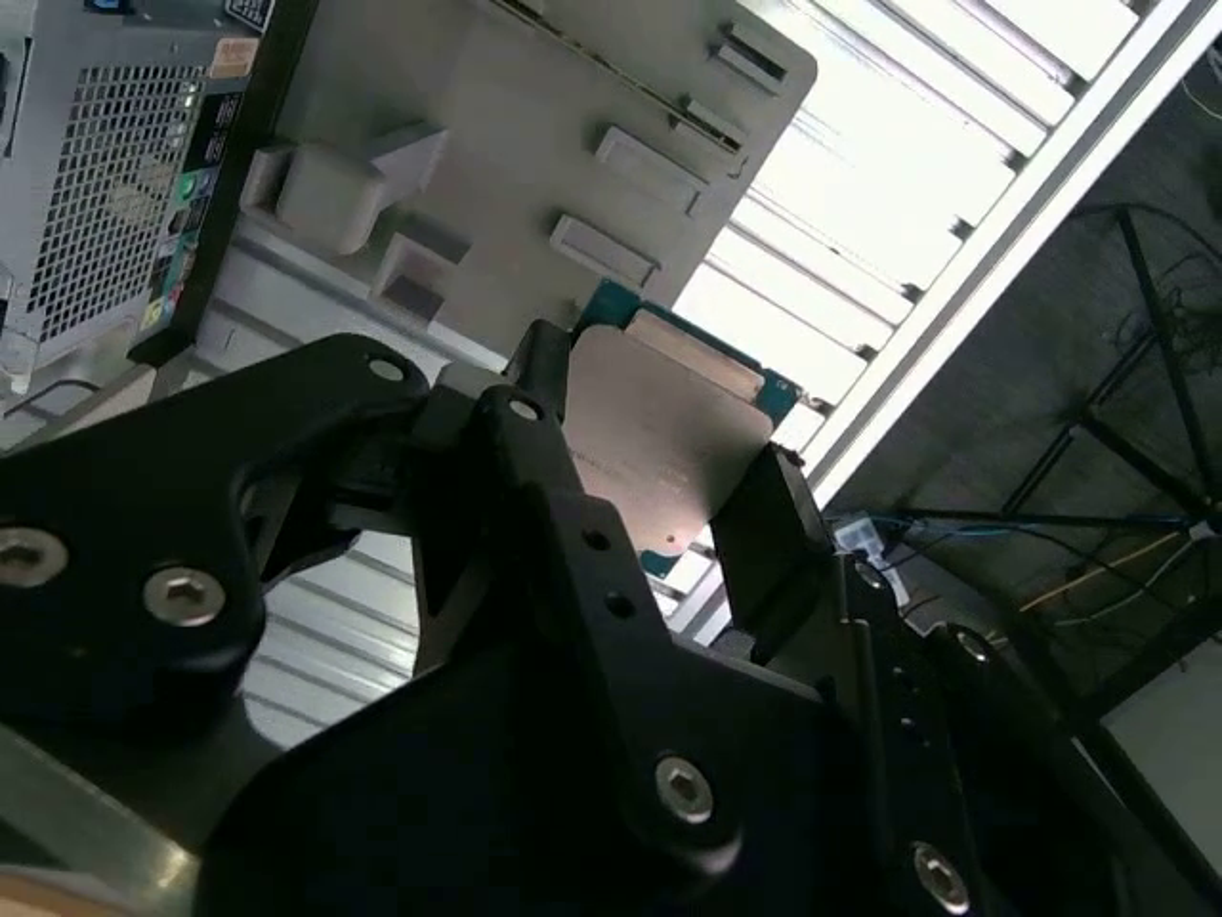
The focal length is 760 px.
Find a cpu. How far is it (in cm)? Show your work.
Position in the image: (669, 442)
Edge pixels: (571, 364), (736, 485)
Size in the image = sqrt((736 - 571)**2 + (485 - 364)**2) = 205 px
Physical size ~ 4.1 cm
Distance from the camera = focal length * physical size / size in the image = 760 * 4.1 / 205 = 15.2 cm
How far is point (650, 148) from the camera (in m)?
0.361
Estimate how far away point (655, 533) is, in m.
0.156
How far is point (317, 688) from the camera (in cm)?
54.7
